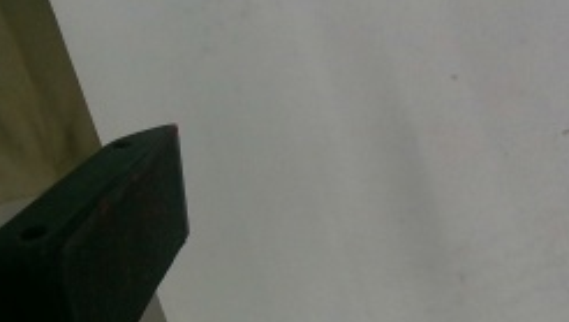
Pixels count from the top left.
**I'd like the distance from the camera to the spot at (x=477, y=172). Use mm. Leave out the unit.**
222

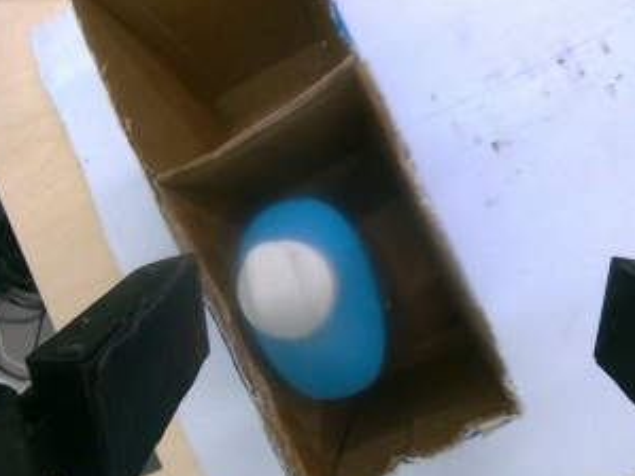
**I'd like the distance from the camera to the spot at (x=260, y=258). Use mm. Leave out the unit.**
148

